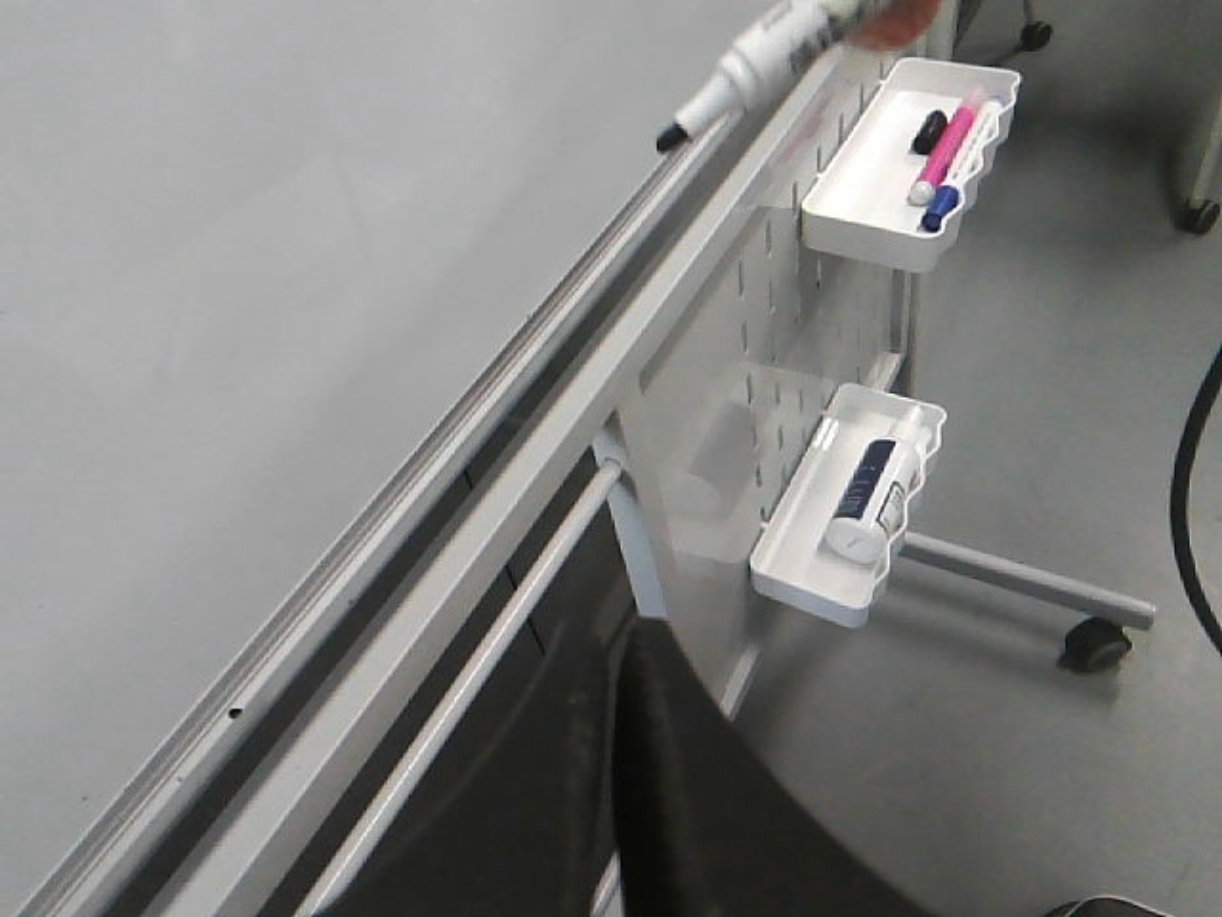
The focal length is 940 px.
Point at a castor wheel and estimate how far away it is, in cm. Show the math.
Location: (1093, 646)
Endpoints: (1088, 672), (1106, 620)
Apparent size = √((1106 - 1088)² + (672 - 620)²) = 55 px
True size ≈ 6.3 cm
Distance = focal length · true size / apparent size = 940 · 6.3 / 55 = 107.7 cm
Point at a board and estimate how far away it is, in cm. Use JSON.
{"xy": [231, 287], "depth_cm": 21.1}
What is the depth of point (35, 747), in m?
0.195
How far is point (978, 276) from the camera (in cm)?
152.2
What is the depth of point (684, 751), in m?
0.082
